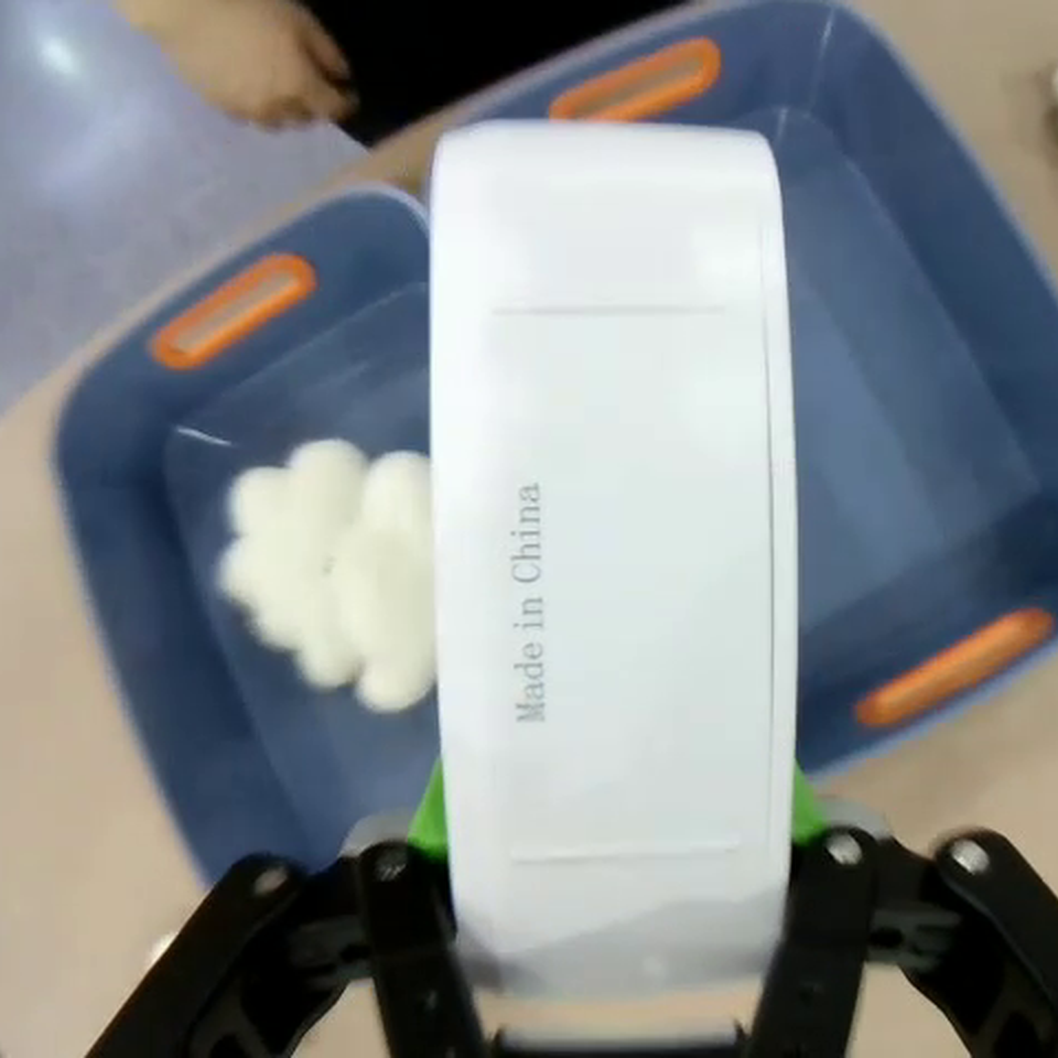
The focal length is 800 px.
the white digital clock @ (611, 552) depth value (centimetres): 10.4
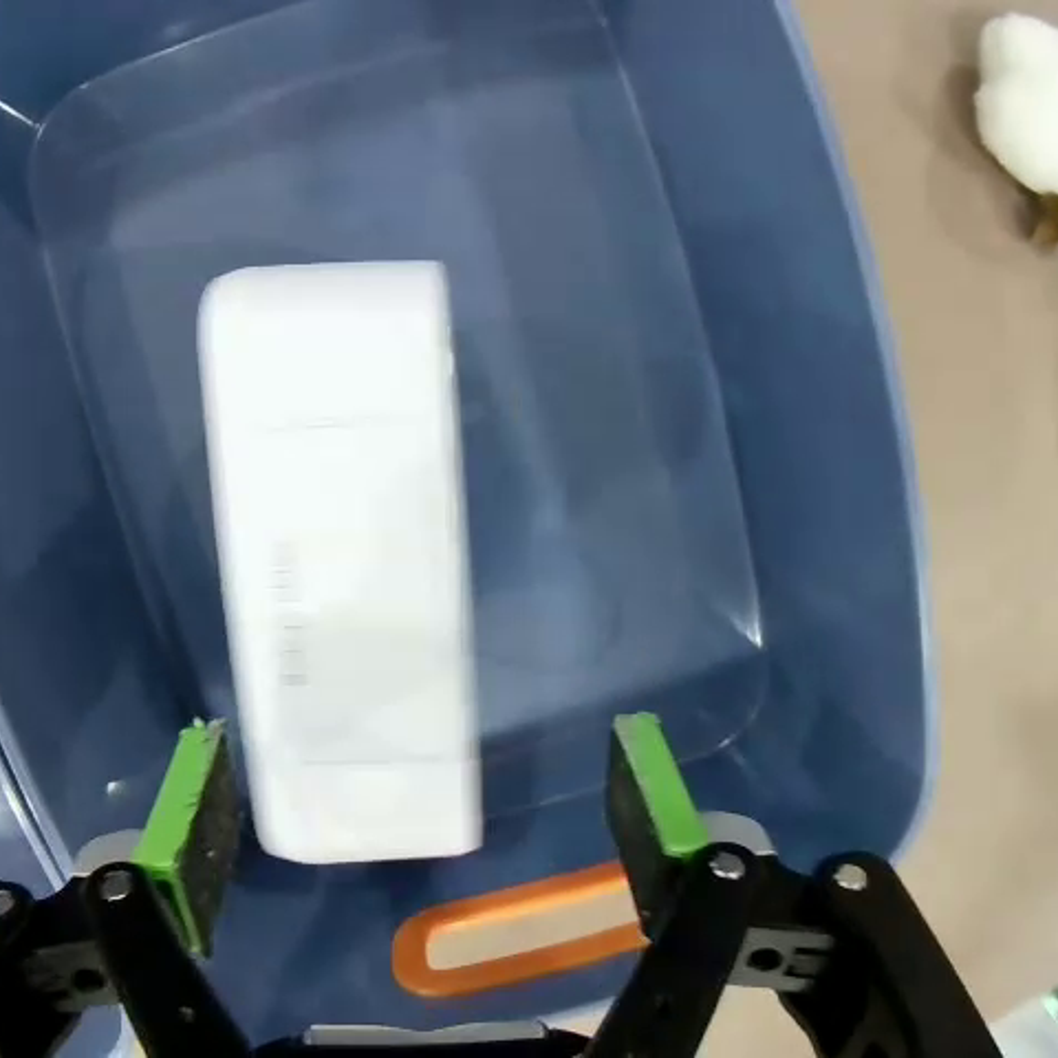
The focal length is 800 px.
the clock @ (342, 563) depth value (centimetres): 16.4
